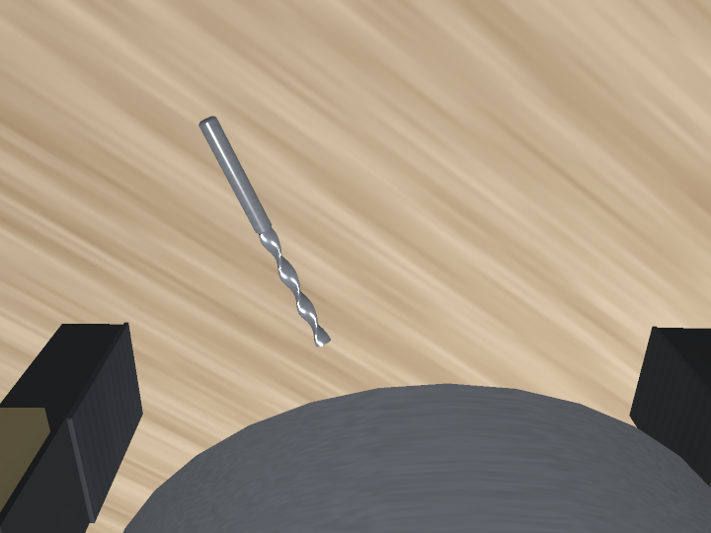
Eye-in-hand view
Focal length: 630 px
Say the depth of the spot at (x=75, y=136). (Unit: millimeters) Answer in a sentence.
In camera coordinates, the spot at (x=75, y=136) has a depth of 163 mm.
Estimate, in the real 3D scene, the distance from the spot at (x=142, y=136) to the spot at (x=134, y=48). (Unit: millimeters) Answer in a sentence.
As the crow flies, the spot at (x=142, y=136) to the spot at (x=134, y=48) is 22 mm.
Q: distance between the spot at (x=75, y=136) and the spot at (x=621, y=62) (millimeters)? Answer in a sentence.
The distance separating the spot at (x=75, y=136) and the spot at (x=621, y=62) is roughly 139 mm.
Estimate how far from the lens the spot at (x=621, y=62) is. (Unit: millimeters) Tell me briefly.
The spot at (x=621, y=62) is at a depth of 155 mm.
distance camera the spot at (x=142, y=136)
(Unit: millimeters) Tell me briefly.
The spot at (x=142, y=136) sits 163 mm from the camera.
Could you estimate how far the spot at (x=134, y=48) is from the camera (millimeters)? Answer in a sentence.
The distance between the camera and the spot at (x=134, y=48) comes out to 153 mm.
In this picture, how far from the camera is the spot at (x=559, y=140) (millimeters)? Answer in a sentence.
In camera coordinates, the spot at (x=559, y=140) has a depth of 164 mm.
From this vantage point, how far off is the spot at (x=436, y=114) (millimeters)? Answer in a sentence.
From the lens, the spot at (x=436, y=114) is about 161 mm away.
